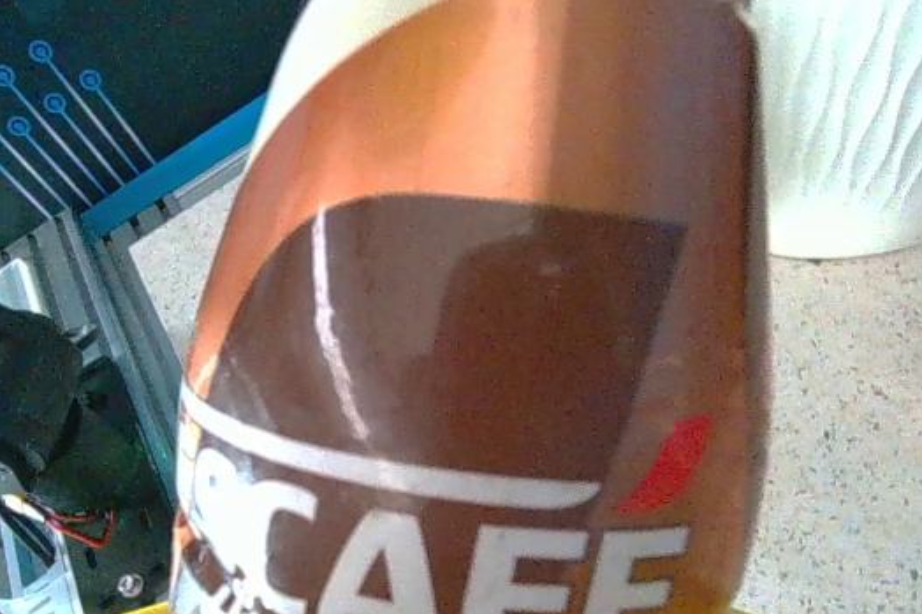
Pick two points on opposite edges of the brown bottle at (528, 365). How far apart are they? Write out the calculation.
Actual size ≈ 5.0 cm
Endpoints: (187, 365), (762, 365)
Size in pixels = 762 − 187 = 575 px
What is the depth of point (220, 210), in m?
0.581
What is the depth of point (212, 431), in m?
0.060
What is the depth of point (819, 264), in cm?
39.1
